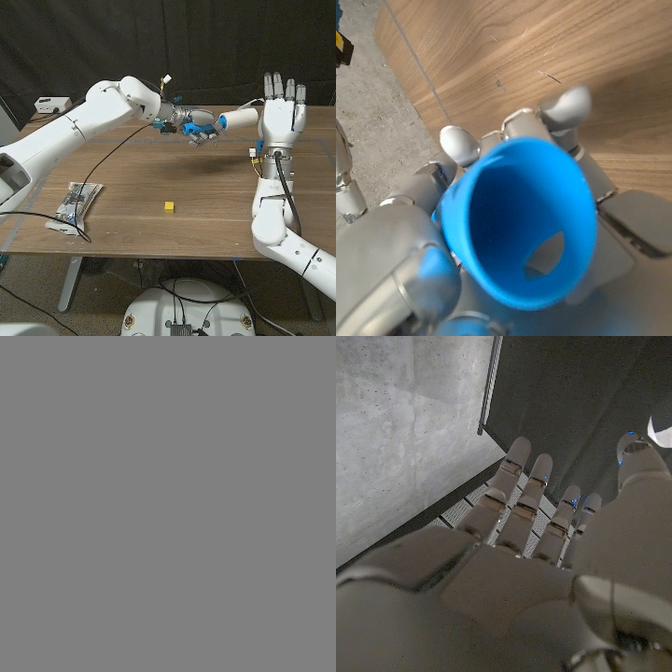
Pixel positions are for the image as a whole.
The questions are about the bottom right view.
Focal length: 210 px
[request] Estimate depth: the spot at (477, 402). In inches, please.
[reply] 39.8
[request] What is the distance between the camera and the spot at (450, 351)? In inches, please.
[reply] 28.6
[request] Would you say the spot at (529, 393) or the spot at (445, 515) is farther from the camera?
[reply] spot at (445, 515)
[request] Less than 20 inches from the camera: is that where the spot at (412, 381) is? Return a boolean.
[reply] false
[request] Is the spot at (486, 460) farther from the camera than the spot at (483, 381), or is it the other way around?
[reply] spot at (486, 460)
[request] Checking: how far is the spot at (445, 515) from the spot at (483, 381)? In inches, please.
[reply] 30.7
